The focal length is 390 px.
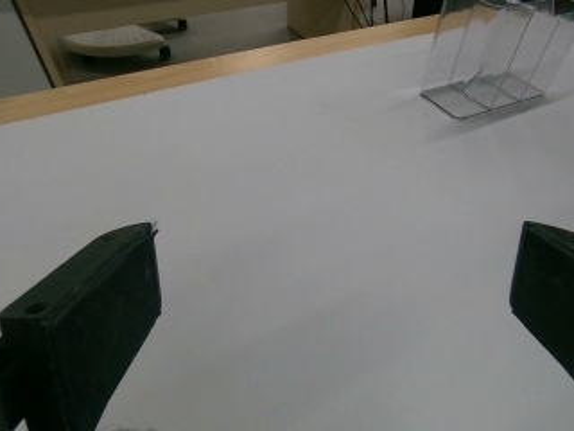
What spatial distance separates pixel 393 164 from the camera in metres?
0.32

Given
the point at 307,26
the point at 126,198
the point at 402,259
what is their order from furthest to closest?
the point at 307,26 → the point at 126,198 → the point at 402,259

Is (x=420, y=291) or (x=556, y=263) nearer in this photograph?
(x=556, y=263)

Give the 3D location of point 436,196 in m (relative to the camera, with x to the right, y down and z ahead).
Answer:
(0.112, -0.014, 0.289)

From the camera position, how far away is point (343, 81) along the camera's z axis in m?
0.41

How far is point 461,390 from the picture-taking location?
191 millimetres

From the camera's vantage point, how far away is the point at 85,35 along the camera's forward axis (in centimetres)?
171.0

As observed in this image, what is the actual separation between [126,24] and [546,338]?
4.895ft

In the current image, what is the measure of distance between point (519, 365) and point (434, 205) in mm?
120

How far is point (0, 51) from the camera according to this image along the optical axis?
1.15m

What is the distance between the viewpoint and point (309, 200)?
28.6cm

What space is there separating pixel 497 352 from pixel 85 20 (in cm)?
143.8

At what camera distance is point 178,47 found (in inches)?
73.74

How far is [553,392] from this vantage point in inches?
7.47

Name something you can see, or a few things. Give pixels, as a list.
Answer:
- clear holder [501, 58]

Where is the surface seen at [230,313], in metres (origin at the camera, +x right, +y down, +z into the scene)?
(-0.032, 0.055, 0.221)

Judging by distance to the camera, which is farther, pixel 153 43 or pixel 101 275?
pixel 153 43

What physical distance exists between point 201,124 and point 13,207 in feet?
0.52
